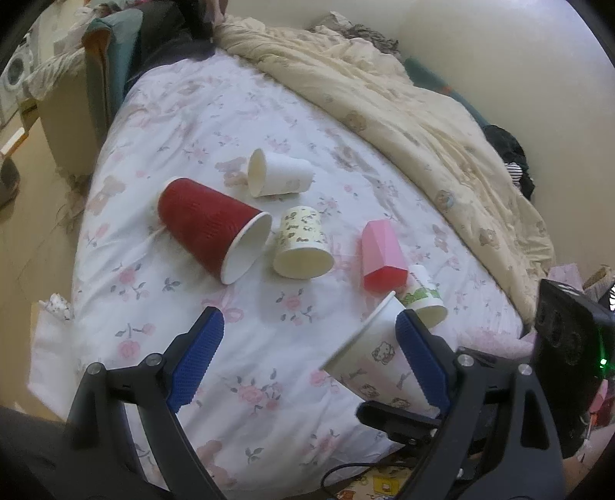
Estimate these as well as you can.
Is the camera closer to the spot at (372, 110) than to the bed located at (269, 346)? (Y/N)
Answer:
N.
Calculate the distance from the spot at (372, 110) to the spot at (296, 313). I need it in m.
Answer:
0.516 metres.
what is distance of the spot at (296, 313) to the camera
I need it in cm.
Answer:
27.7 centimetres.
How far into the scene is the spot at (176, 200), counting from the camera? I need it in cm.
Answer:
22.3 centimetres.
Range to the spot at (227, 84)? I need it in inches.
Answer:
18.0 inches.
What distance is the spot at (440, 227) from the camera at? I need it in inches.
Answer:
18.7 inches.
